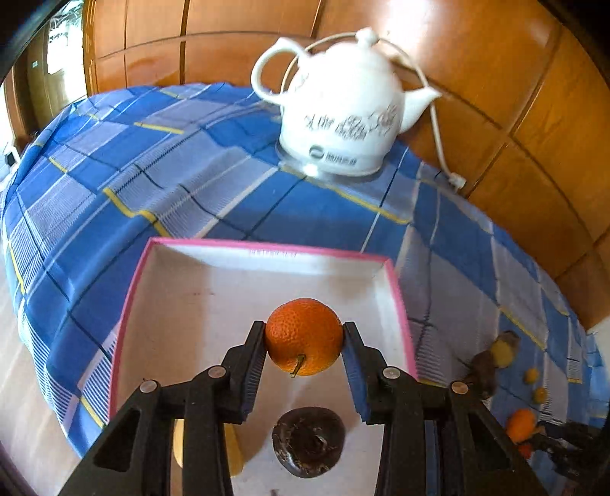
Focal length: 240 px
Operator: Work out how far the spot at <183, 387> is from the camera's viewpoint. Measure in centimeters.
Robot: 7.0 cm
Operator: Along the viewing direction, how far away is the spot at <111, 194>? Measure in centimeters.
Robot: 18.4 cm
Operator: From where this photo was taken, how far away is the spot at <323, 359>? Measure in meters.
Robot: 0.103 m
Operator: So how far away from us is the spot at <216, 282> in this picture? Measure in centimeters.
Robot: 17.1 cm
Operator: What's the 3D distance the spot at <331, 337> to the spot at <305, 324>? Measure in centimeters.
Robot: 1.5 cm
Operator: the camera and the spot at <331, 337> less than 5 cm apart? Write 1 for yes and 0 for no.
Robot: 0
